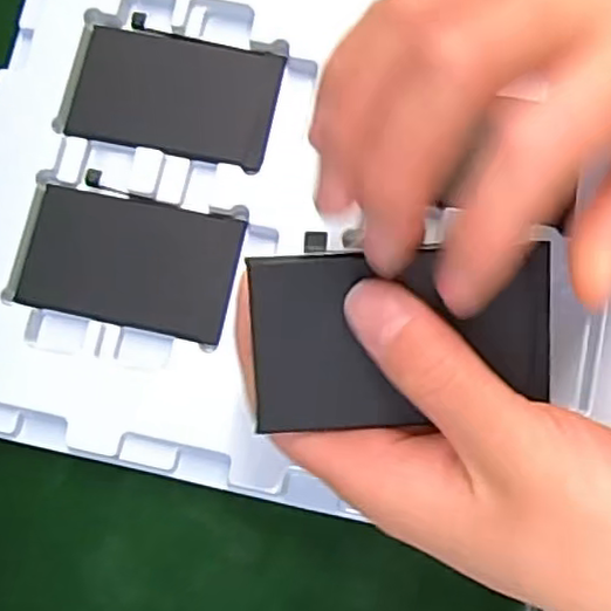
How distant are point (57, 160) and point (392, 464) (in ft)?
0.616

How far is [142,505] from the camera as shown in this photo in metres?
0.295

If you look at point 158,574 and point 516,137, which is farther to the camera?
point 158,574

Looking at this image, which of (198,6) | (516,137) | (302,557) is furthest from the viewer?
(198,6)

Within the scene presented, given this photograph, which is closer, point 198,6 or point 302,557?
point 302,557

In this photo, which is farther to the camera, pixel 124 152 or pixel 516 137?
pixel 124 152

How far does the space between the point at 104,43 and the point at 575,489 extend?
249 millimetres

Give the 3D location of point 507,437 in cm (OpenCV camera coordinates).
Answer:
(4.8, 3.1, 18.0)

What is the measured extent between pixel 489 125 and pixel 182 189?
16.3 cm

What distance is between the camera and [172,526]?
0.960 ft

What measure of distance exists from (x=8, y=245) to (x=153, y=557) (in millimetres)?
133

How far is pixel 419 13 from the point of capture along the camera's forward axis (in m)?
0.165

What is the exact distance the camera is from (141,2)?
0.314 metres

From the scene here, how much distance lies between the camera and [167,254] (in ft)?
0.972

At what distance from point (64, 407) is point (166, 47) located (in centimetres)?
14.9

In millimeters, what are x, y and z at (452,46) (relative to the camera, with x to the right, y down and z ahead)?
(31, -54, 158)

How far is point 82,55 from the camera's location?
12.28 inches

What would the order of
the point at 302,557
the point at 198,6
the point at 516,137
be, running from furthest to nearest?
the point at 198,6 → the point at 302,557 → the point at 516,137

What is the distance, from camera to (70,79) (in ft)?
1.014

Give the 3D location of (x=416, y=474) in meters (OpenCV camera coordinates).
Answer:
(0.028, 0.043, 0.196)

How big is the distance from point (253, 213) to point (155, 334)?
0.195 ft

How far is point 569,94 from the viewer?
161mm

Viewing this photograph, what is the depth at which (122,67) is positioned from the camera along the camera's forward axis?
310 mm
